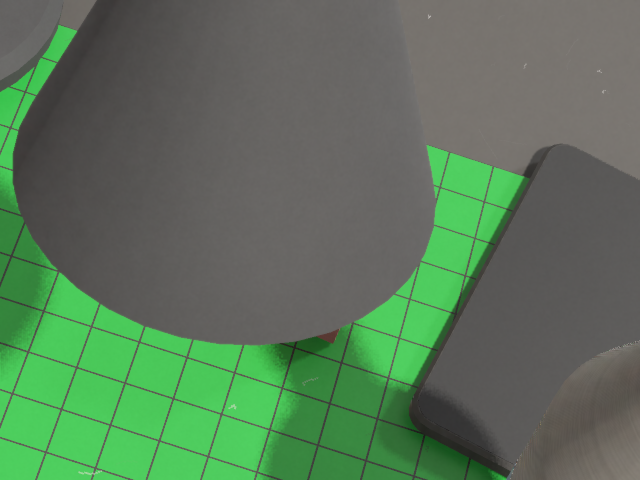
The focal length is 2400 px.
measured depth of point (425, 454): 837 mm
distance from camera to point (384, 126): 519 mm
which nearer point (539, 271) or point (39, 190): Point (39, 190)
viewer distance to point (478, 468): 839 mm
